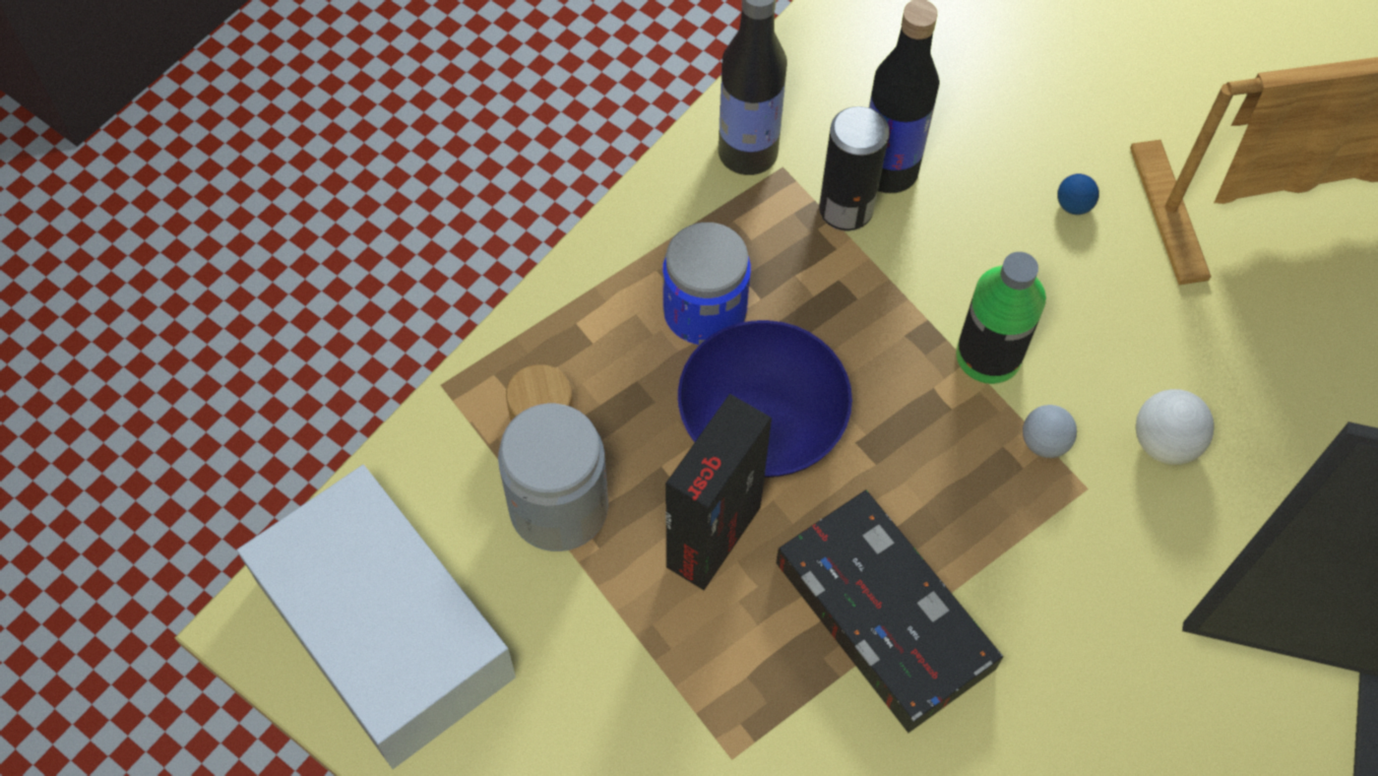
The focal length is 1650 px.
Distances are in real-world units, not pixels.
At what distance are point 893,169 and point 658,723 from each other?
57.1 centimetres

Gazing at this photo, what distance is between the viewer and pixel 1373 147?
1.531 meters

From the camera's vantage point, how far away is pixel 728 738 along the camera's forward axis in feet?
4.454

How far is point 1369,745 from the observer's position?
4.430 feet

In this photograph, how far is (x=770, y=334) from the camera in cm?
149.8

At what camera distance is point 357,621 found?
4.328ft

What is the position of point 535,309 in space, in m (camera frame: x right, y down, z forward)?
(-0.143, -0.073, 1.543)

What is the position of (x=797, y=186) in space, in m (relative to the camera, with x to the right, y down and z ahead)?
(0.106, -0.196, 1.609)

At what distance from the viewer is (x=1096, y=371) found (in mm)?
1519

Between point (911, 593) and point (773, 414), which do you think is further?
point (773, 414)

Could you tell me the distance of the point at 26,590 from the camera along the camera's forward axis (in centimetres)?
212.4

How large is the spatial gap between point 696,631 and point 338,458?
0.951 metres

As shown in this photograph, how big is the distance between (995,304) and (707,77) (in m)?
1.197

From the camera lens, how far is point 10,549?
215.0cm

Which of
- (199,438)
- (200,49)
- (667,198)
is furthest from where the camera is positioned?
(200,49)

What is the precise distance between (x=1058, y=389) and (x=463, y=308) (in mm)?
1051

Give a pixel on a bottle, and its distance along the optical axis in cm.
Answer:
(1001, 320), 141.5 cm

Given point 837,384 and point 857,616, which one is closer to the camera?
point 857,616
